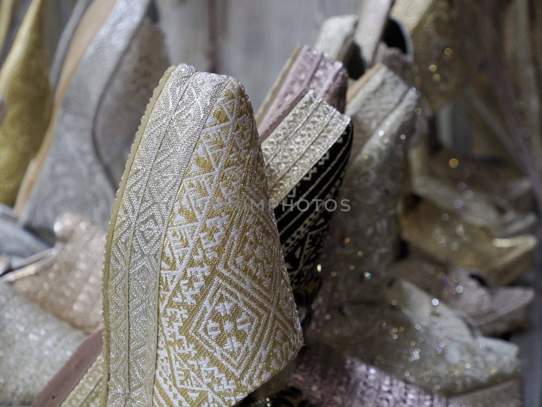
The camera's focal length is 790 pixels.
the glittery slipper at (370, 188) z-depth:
20.1 inches
